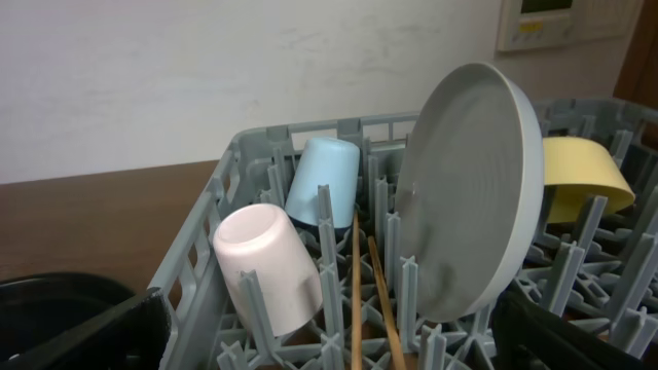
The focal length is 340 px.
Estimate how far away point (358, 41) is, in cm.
54.8
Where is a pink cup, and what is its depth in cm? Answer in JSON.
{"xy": [266, 261], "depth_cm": 23.5}
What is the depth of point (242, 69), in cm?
55.7
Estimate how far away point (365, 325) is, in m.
0.274
